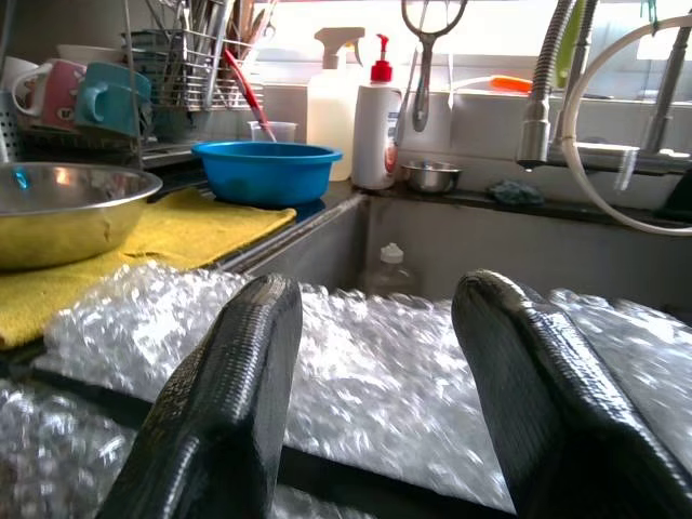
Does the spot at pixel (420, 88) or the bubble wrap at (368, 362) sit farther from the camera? spot at pixel (420, 88)
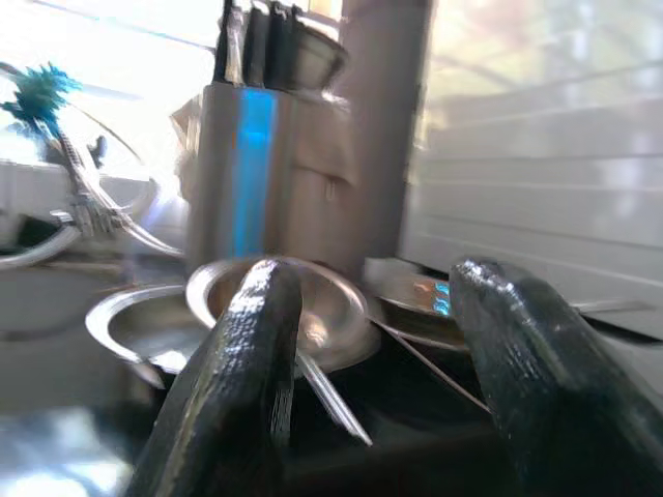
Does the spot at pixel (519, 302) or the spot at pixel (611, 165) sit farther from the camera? spot at pixel (611, 165)
